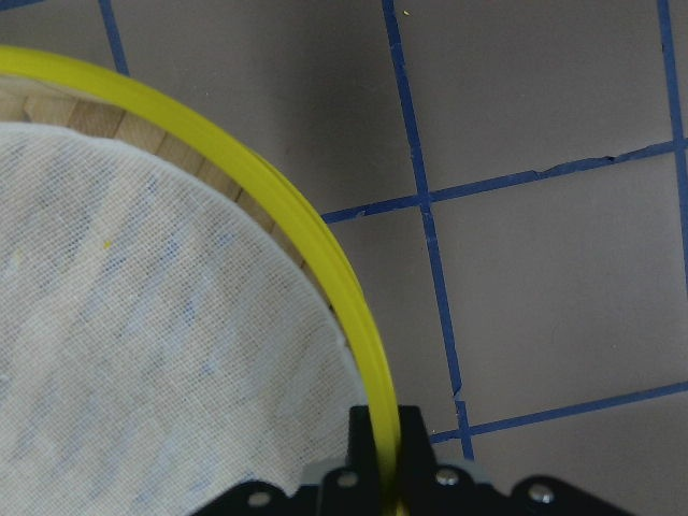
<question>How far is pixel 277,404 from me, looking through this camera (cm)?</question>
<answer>Approx. 16.3 centimeters</answer>
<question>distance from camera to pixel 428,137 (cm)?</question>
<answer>Approx. 44.8 centimeters</answer>
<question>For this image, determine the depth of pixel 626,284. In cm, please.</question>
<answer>Approx. 47.6 centimeters</answer>
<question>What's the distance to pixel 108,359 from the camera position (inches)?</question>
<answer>Approx. 6.6 inches</answer>
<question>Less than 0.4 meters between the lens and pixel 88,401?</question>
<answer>Yes</answer>
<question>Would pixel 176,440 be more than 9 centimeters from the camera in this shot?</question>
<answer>Yes</answer>
